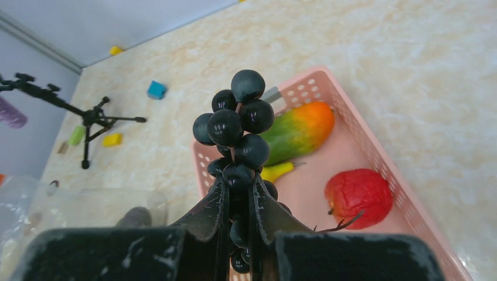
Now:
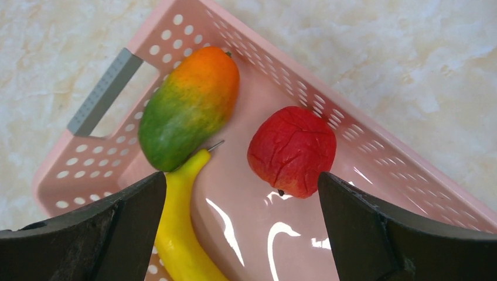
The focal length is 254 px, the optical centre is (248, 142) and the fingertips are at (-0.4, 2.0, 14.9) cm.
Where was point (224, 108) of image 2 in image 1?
[315, 140]
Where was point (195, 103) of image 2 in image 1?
[300, 130]
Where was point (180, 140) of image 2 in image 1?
[280, 149]
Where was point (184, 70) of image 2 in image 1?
[301, 110]
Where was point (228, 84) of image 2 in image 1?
[324, 127]
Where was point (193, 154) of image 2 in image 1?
[283, 161]
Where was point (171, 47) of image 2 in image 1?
[300, 94]
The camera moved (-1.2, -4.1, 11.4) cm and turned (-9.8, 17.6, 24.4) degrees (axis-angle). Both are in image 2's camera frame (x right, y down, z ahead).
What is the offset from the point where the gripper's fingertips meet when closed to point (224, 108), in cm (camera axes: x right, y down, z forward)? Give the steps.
Match in image 1: (315, 140)
Lens distortion: small
Corrected for the turn = (315, 140) rotated by (9.8, -17.6, -24.4) degrees = (222, 87)
Shift in y = 87 - 108 = -21 px
Pixels from centre = 87 - 142 = -55 px
Depth = (focal length * move down - pixels from centre * move ahead) / shift = (254 * (-4.1) - (-55) * 11.4) / (-21) = (-1041.4 - (-627)) / (-21) = -414.4 / (-21) = 19.7 cm
Right of the camera = (x - centre x) * depth / focal length = (224 - 248) * 19.7 / 254 = -1.9 cm
Down from the camera = (y - centre y) * depth / focal length = (108 - 142) * 19.7 / 254 = -2.6 cm
From the fingertips = (right, down, depth) - fingertips = (-1.9, -2.6, 19.7) - (-0.4, 2.0, 14.9) = (-1.5, -4.6, 4.8) cm
Between the fingers? no
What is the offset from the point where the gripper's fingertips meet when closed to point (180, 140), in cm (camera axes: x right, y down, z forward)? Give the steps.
Match in image 1: (280, 149)
Lens distortion: small, but the parallax is too slight for a reliable depth
Depth by eye ~ 21.1 cm
Right of the camera = (x - centre x) * depth / focal length = (180 - 248) * 21.1 / 254 = -5.6 cm
Down from the camera = (y - centre y) * depth / focal length = (140 - 142) * 21.1 / 254 = -0.2 cm
From the fingertips = (right, down, depth) - fingertips = (-5.6, -0.2, 21.1) - (-0.4, 2.0, 14.9) = (-5.2, -2.2, 6.2) cm
Between the fingers? no
